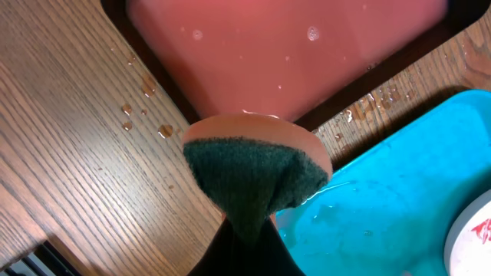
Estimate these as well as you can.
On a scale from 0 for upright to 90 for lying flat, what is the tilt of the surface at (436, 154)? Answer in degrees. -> 89
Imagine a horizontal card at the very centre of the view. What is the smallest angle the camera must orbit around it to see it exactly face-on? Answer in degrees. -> 13
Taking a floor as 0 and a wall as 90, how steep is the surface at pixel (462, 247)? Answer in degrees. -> 3
